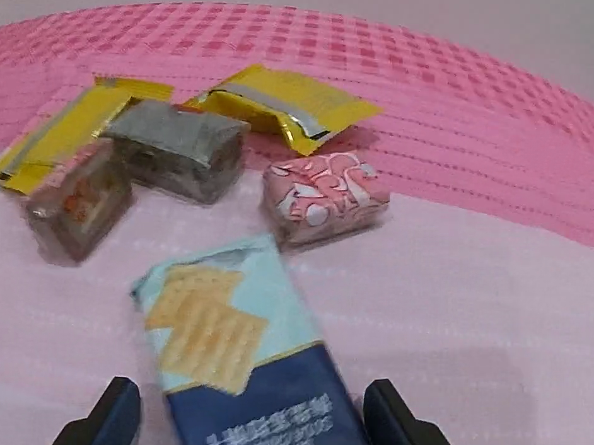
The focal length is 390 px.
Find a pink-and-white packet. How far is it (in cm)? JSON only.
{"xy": [324, 196], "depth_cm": 14.5}
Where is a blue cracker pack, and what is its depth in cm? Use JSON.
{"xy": [258, 398], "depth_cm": 10.9}
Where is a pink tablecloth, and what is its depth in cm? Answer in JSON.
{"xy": [478, 284], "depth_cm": 15.3}
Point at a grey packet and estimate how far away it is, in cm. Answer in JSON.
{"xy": [176, 149], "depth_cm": 15.8}
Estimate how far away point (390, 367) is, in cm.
13.2
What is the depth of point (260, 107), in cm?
18.0
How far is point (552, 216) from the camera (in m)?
0.182
